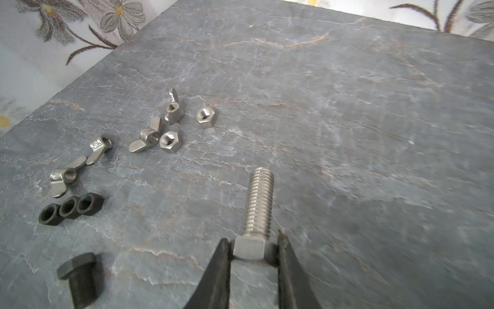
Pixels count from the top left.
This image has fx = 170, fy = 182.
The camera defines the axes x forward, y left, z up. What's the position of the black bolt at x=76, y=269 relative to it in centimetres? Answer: (15.9, 16.1, -10.3)
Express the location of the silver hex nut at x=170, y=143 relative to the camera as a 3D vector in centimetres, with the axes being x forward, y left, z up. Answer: (22.8, 10.8, 0.6)
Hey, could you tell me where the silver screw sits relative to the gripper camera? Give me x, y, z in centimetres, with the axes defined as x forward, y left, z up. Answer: (10.1, -0.4, -2.4)
